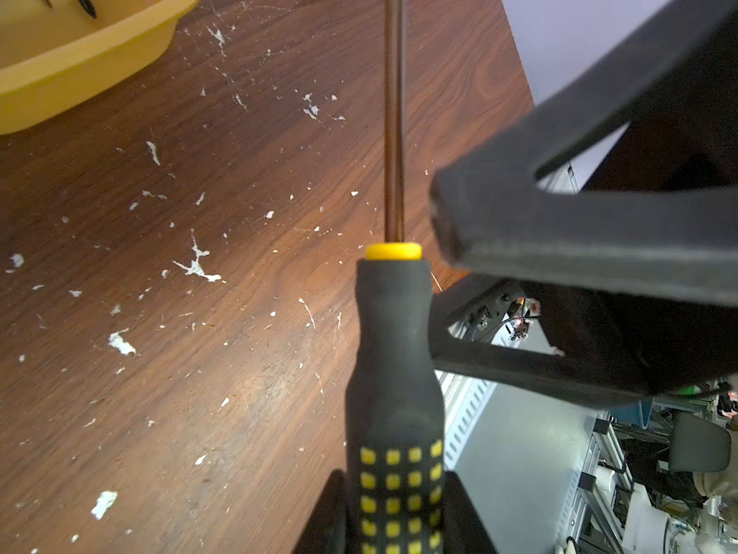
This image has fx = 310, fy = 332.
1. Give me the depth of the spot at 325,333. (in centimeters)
26 centimeters
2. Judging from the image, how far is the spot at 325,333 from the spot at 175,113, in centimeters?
17 centimeters
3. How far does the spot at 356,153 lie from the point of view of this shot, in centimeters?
29 centimeters
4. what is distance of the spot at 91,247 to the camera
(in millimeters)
181 millimeters
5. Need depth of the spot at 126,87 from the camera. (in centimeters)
20 centimeters
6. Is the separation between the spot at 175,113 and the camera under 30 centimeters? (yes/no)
Yes
